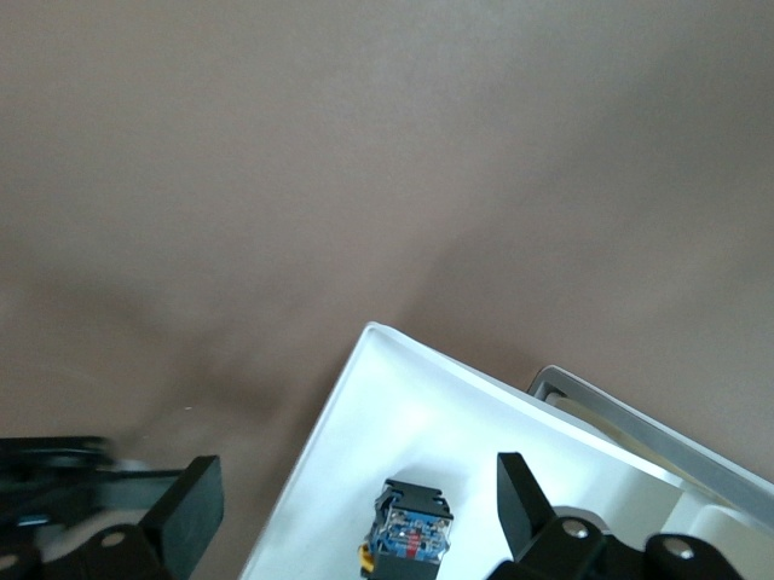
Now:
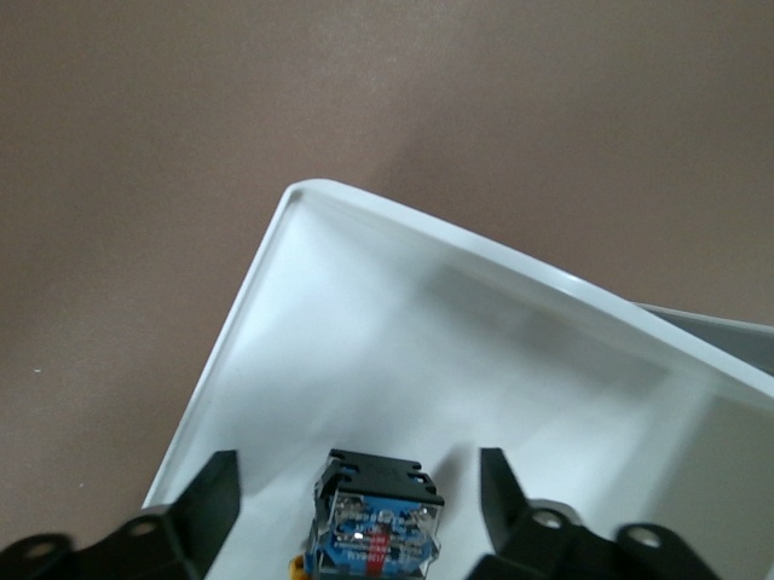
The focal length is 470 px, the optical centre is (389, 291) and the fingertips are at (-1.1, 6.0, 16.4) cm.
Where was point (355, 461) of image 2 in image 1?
[401, 488]
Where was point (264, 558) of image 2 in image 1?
[344, 543]
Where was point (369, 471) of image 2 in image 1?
[409, 496]
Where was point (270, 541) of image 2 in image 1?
[347, 533]
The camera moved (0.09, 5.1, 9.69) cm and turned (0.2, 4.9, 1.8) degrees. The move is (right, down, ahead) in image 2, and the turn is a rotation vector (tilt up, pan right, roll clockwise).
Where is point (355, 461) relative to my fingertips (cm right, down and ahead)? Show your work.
Match in image 1: (401, 488)
Lens distortion: small
Corrected for the turn = (401, 488) rotated by (-0.2, -4.9, -1.8) degrees = (367, 490)
Shift in y = 490 - 461 = 29 px
Pixels from centre = 490 - 291 = 199 px
Depth = (focal length * move down - pixels from centre * move ahead) / shift = (470 * 5.1 - 199 * 9.69) / 29 = (2397 - 1928.31) / 29 = 468.69 / 29 = 16.2 cm
Right of the camera = (x - centre x) * depth / focal length = (355 - 389) * 16.2 / 470 = -1.2 cm
Down from the camera = (y - centre y) * depth / focal length = (461 - 291) * 16.2 / 470 = 5.9 cm
From the fingertips = (right, down, depth) - fingertips = (-1.2, 5.9, 16.2) - (-1.1, 6.0, 16.4) = (-0.1, -0.1, -0.2) cm
Between the fingers? yes
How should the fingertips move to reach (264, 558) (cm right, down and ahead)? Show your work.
Match in image 1: (344, 543)
Lens distortion: small
Corrected for the turn = (344, 543) rotated by (-0.2, -4.9, -1.8) degrees = (311, 550)
Shift in x = 311 - 264 = 47 px
Pixels from centre = 311 - 389 = -78 px
Depth = (focal length * move right - pixels from centre * move ahead) / shift = (470 * 0.09 - (-78) * 9.69) / 47 = (42.3 - (-755.82)) / 47 = 798.12 / 47 = 17.0 cm
Right of the camera: about -4.6 cm
Down from the camera: about 9.8 cm
From the fingertips = (right, down, depth) - fingertips = (-4.6, 9.8, 17.0) - (-1.1, 6.0, 16.4) = (-3.5, 3.8, 0.6) cm
Between the fingers? no
